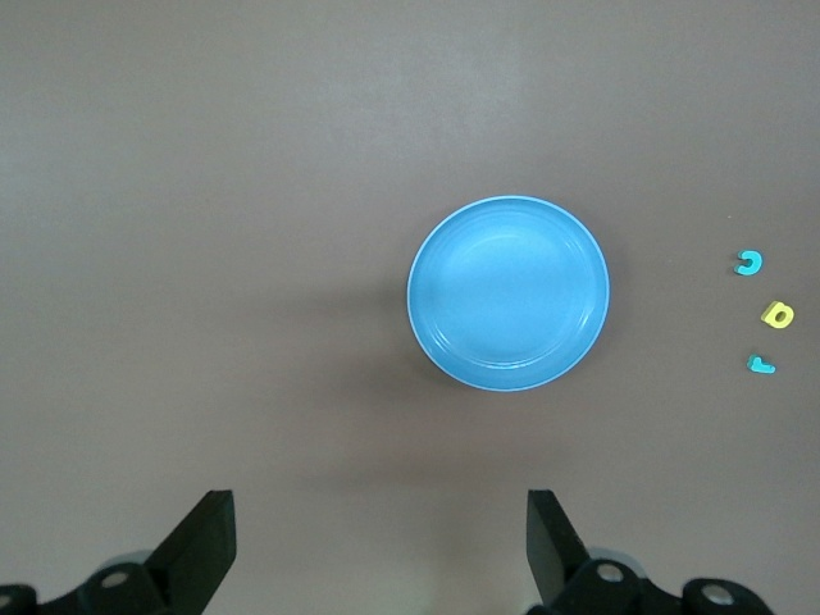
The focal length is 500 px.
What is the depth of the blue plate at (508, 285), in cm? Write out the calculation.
Physical span ≈ 19.6 cm
Opposite edges: (408, 293), (609, 293)
Apparent span = 609 - 408 = 201 px
Depth = focal length * physical span / apparent span = 500 * 19.6 / 201 = 48.8 cm
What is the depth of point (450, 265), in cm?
50.1
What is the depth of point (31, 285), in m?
0.524
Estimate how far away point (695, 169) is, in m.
0.472
